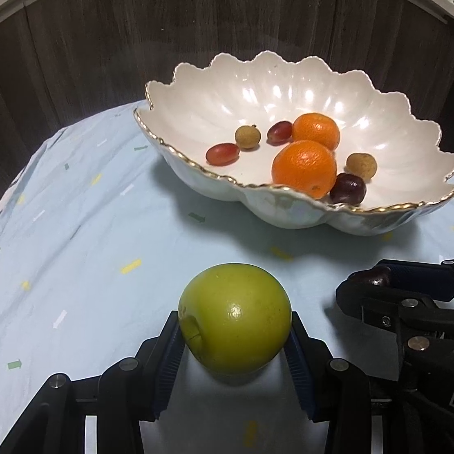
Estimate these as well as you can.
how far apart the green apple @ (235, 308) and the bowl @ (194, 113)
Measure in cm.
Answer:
21.6 cm
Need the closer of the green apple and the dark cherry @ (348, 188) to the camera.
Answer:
The green apple
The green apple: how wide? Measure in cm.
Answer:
4.3 cm
